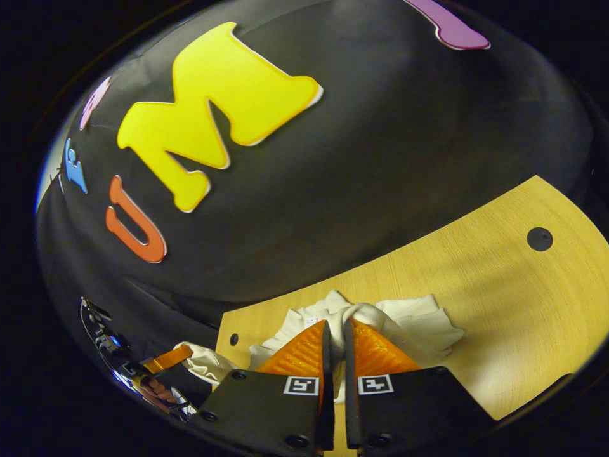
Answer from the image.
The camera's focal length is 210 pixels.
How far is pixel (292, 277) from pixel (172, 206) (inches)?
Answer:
13.7 in
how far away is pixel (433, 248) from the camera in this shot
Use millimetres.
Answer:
350 mm
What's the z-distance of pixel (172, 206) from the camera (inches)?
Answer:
14.6 in
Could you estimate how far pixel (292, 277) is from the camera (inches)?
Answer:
20.0 in
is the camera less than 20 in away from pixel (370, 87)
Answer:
Yes
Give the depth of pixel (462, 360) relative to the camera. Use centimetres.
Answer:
16.7 cm
